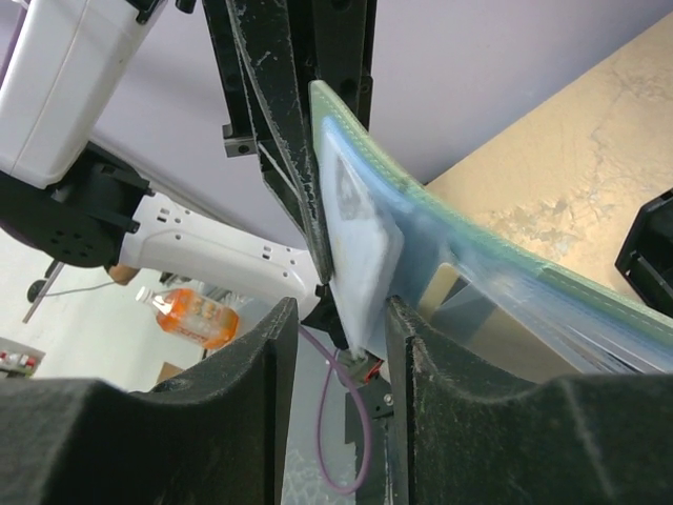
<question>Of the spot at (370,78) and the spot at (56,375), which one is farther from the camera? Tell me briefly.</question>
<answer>It's the spot at (56,375).</answer>
